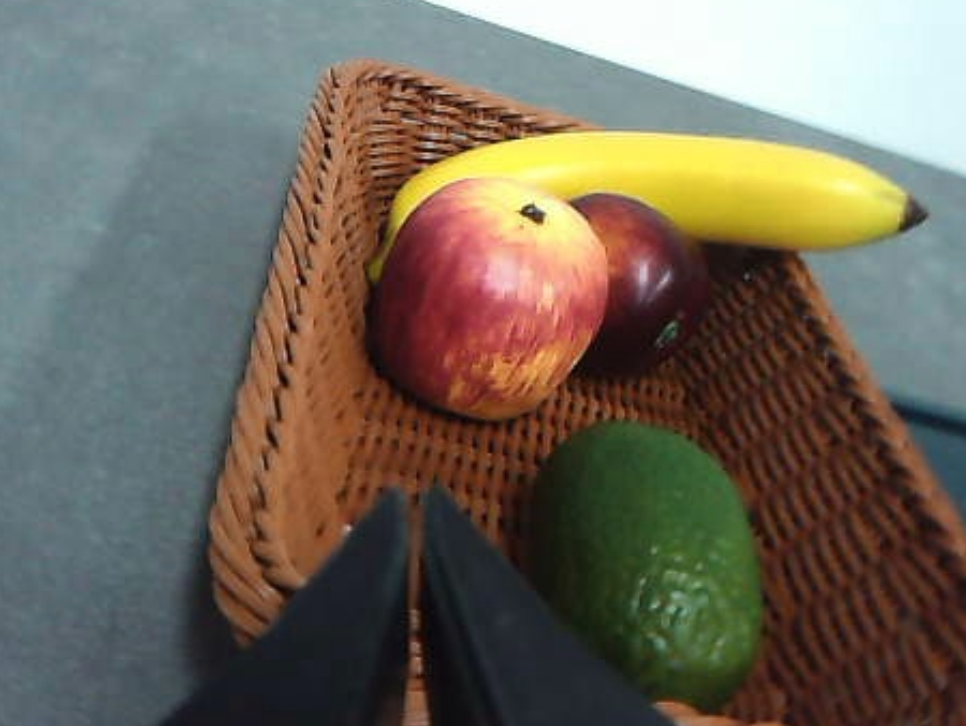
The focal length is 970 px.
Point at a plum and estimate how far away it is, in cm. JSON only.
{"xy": [651, 280], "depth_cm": 33.5}
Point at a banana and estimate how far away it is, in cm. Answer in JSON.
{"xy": [668, 185], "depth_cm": 36.9}
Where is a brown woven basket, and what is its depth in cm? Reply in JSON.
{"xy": [288, 413], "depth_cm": 21.6}
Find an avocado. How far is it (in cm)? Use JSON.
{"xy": [651, 563], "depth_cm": 21.8}
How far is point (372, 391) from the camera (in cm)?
31.3
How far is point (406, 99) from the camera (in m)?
0.402
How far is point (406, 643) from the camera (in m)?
0.112
